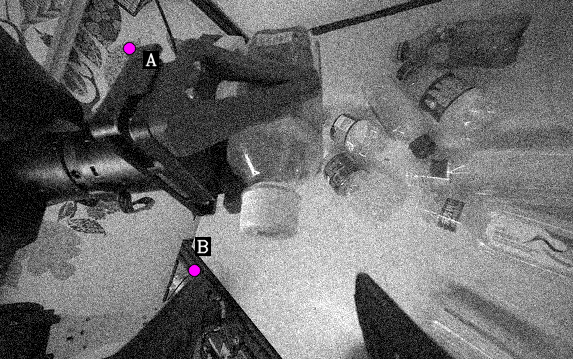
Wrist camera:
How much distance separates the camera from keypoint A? Roughly 542 mm
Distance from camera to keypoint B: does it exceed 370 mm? Yes
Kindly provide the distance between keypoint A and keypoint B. Roughly 639 mm
